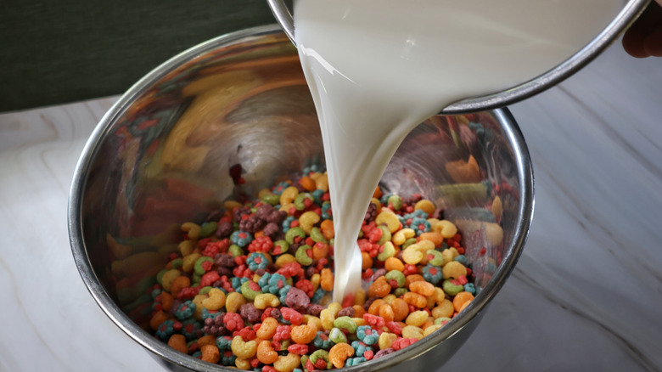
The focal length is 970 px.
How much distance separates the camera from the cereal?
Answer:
Roughly 524 millimetres from the viewpoint.
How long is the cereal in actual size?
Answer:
Around 170 millimetres, longest side.
